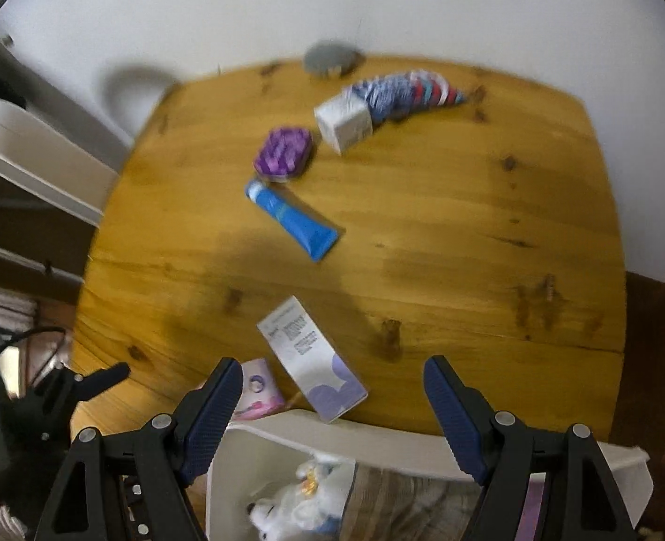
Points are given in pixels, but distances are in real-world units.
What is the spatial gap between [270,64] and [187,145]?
17.3 centimetres

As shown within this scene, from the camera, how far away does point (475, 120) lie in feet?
0.81

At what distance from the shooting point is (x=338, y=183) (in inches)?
9.91

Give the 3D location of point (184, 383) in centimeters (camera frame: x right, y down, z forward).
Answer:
(-14.0, 10.6, 23.3)

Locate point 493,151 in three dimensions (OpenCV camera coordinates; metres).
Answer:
(0.158, -0.117, 0.234)

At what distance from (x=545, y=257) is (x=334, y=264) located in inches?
7.27

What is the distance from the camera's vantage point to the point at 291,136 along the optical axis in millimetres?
266

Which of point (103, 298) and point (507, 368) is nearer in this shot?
point (507, 368)

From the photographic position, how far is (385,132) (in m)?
0.26

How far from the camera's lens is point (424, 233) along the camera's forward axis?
0.737 feet

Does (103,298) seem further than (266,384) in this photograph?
Yes

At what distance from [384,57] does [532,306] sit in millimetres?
335

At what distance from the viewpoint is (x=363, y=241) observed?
0.23 m

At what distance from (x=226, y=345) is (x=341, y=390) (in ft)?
0.37

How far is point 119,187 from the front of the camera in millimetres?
325

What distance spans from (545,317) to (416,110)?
231 millimetres

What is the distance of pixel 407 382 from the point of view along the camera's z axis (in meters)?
0.20

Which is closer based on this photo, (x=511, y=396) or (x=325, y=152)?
(x=511, y=396)

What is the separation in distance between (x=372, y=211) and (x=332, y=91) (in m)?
0.17

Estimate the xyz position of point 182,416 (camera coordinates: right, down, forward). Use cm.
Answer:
(-4.5, 4.4, 7.0)

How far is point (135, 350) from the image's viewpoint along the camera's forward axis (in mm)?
252
